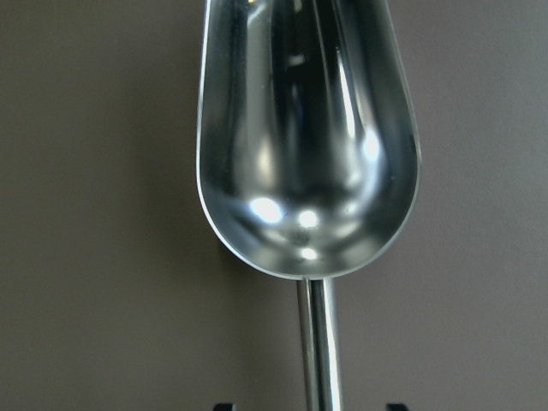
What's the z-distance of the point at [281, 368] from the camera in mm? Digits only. 219
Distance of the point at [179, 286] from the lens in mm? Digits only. 221
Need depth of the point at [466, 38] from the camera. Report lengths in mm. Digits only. 205
